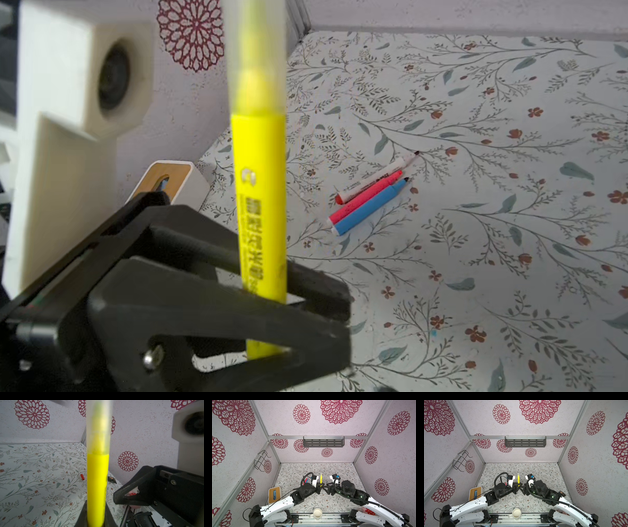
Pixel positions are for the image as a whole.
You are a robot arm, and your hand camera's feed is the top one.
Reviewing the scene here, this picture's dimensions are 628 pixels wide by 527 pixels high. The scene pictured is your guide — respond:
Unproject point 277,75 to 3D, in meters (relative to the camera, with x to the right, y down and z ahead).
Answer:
(-0.010, -0.028, 0.085)

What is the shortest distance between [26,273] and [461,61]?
25.29 inches

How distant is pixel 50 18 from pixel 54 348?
7.9 centimetres

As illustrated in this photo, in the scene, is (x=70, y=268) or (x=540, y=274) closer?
(x=70, y=268)

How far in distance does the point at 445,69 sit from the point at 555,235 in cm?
30.8

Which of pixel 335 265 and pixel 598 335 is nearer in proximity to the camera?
pixel 598 335

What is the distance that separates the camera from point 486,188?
18.09 inches

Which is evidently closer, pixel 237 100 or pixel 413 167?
pixel 237 100

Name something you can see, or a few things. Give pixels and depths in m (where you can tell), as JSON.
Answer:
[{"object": "clear cap", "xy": [253, 5]}, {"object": "white-and-red pen", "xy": [373, 178], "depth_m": 0.524}]

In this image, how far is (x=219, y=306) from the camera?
10.0cm

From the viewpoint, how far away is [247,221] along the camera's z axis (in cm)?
10.0

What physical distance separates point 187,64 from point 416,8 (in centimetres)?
45.9

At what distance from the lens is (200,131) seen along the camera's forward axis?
0.776m

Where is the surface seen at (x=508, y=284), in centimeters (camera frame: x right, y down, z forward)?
(19.5, 8.6, 39.0)

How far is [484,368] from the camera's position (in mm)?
351

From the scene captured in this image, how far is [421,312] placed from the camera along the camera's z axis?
397mm

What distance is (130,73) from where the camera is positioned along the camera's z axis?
9.8 centimetres

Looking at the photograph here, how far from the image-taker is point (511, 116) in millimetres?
513
